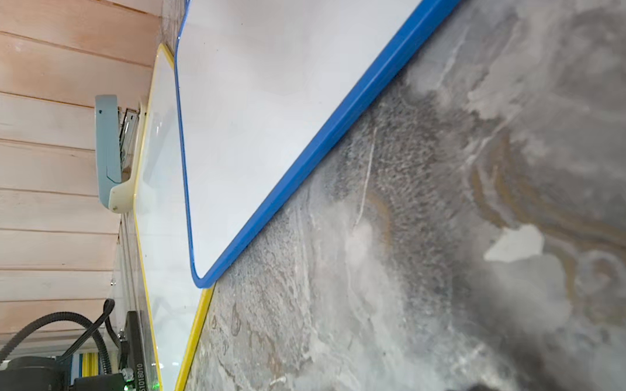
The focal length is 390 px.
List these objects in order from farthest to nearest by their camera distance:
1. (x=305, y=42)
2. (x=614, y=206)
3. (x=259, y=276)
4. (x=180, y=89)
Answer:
1. (x=180, y=89)
2. (x=259, y=276)
3. (x=305, y=42)
4. (x=614, y=206)

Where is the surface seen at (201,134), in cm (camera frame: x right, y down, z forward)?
(-8.1, -4.1, 27.2)

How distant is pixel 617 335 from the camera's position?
0.075 meters

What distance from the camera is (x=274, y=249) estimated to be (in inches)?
6.99

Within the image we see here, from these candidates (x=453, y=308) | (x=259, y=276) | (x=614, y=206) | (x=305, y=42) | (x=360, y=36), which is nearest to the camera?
(x=614, y=206)

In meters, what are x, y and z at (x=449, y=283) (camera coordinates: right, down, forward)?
(0.033, 0.020, 0.102)

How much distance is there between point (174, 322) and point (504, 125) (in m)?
0.282

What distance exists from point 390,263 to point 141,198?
420 mm

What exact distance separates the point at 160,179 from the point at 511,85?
0.345 meters

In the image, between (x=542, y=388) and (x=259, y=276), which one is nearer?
(x=542, y=388)

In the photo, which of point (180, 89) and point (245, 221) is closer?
point (245, 221)

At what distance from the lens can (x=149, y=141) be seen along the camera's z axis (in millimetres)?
434

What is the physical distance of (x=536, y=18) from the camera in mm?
89

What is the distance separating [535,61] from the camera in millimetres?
89

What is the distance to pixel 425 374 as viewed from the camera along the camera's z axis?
0.348ft

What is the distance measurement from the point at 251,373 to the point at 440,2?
16.6 centimetres

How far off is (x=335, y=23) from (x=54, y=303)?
761mm

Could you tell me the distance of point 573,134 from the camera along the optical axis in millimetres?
83

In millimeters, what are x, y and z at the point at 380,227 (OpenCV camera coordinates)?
(19, 9, 123)

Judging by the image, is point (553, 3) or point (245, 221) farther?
point (245, 221)

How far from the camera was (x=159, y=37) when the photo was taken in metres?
0.491

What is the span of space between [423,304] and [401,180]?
0.106 ft

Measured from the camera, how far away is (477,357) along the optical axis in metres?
0.095
